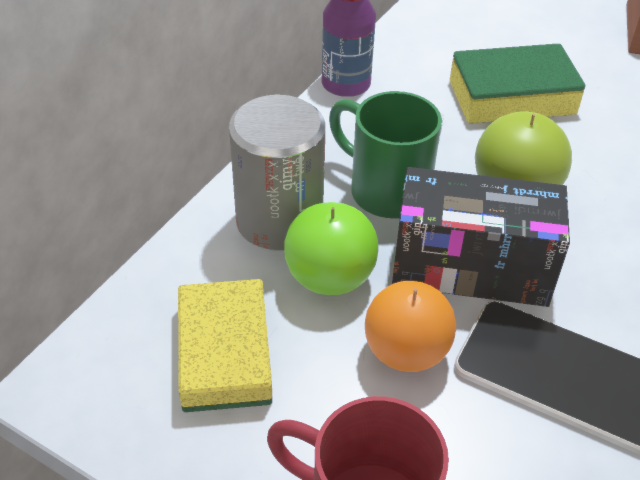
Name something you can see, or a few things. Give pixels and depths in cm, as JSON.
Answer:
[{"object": "mug", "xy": [383, 157], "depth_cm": 70.5}, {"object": "box", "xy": [482, 235], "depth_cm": 64.1}]

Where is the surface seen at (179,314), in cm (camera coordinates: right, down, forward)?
(-10.4, 5.5, 64.4)

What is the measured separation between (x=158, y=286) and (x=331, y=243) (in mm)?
150

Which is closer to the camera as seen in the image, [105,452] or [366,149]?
[105,452]

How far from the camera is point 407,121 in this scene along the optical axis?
758 mm

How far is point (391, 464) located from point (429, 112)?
303 mm

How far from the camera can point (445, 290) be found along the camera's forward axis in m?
0.691

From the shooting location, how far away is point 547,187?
0.673 m

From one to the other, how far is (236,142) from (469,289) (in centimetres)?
21.5

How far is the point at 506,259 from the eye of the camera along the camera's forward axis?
656 mm

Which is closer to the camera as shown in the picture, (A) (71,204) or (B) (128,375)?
(B) (128,375)

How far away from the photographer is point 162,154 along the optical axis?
1116 mm

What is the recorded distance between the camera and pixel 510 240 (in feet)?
2.102

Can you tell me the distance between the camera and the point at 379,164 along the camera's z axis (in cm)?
71.2

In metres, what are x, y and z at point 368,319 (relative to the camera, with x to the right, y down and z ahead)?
(0.035, 0.057, 0.623)

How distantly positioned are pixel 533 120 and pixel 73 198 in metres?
0.534

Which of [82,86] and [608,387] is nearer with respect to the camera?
[608,387]

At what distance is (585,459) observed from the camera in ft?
1.954
